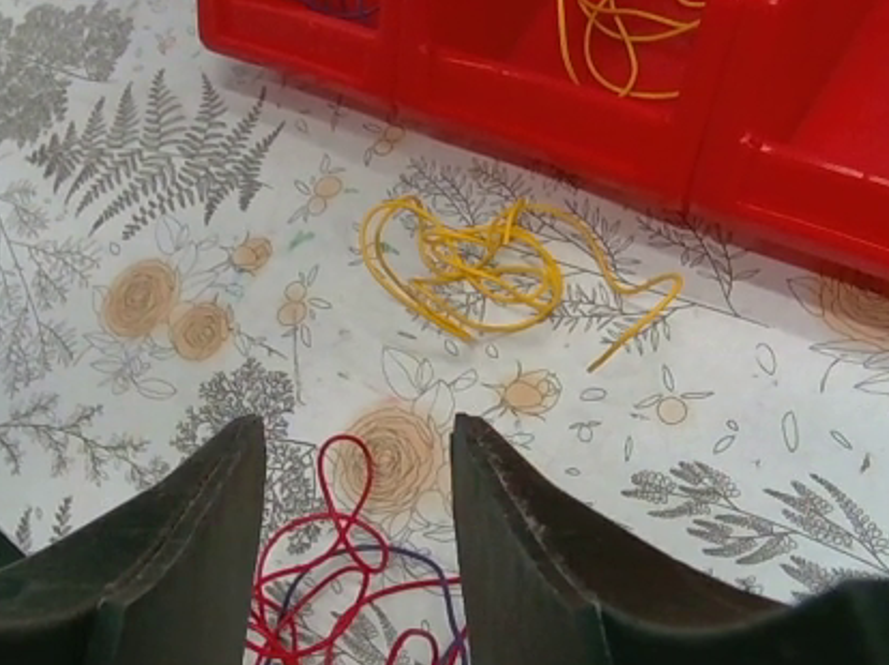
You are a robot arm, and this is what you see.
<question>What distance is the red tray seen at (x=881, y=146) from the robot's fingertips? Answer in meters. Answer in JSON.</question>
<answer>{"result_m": 0.233}</answer>
